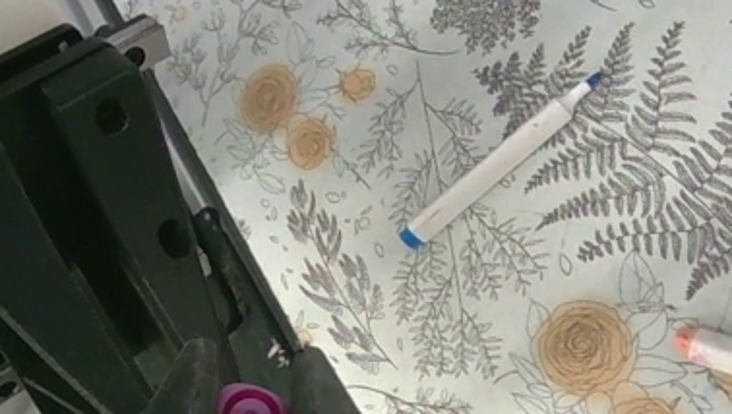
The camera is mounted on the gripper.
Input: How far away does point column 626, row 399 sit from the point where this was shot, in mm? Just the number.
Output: 348
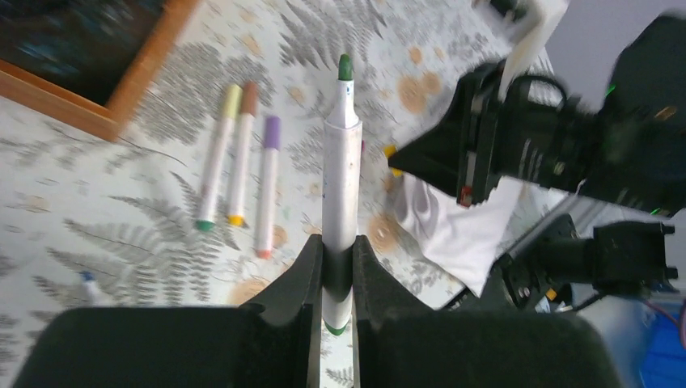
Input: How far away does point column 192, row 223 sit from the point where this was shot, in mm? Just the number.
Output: 264
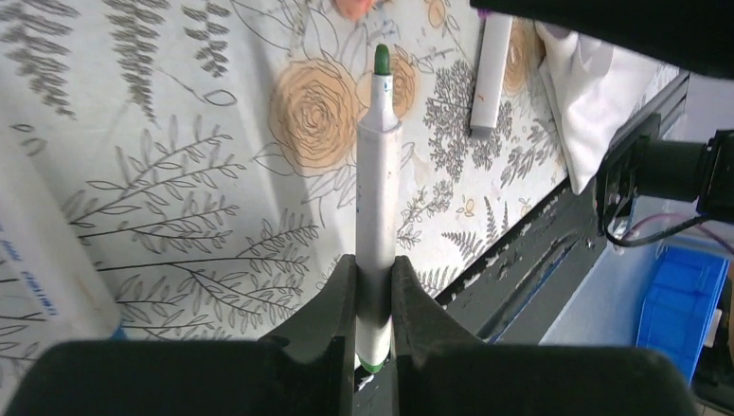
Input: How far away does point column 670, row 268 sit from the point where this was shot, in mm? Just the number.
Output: 694
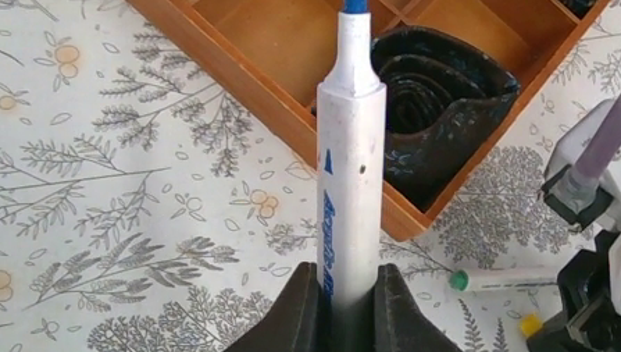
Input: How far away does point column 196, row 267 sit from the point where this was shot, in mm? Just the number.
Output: 339
